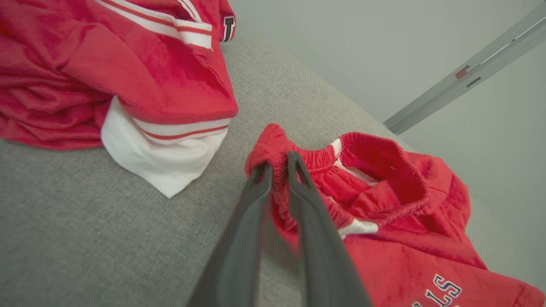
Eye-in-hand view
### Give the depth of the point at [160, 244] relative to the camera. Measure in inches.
The point at [160, 244] lies at roughly 5.0 inches from the camera.

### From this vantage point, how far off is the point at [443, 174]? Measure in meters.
The depth of the point at [443, 174] is 0.203 meters.

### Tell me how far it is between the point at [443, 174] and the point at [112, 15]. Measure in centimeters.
The point at [443, 174] and the point at [112, 15] sit about 31.8 centimeters from each other.

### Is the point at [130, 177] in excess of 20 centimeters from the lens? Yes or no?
no

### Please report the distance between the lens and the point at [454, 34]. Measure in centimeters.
The point at [454, 34] lies at roughly 47.7 centimeters from the camera.

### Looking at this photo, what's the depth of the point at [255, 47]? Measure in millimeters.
From the lens, the point at [255, 47] is about 305 millimeters away.

